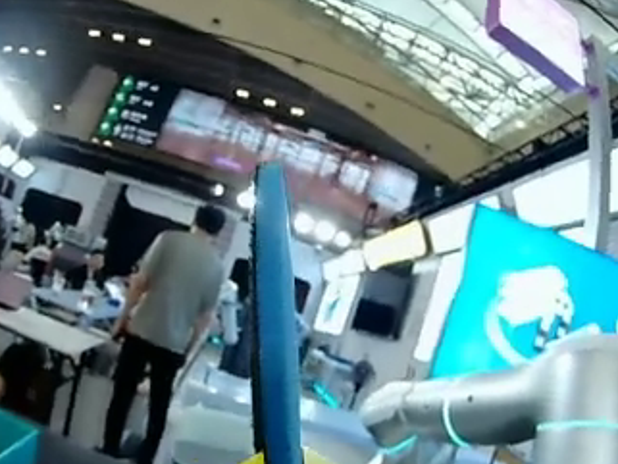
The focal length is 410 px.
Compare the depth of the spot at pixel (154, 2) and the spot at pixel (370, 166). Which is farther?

the spot at pixel (370, 166)

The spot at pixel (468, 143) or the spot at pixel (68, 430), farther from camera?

the spot at pixel (468, 143)

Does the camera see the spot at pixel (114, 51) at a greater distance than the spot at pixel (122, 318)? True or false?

true

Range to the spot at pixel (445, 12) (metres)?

4.64 metres

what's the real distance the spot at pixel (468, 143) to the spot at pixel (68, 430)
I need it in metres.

6.52 metres

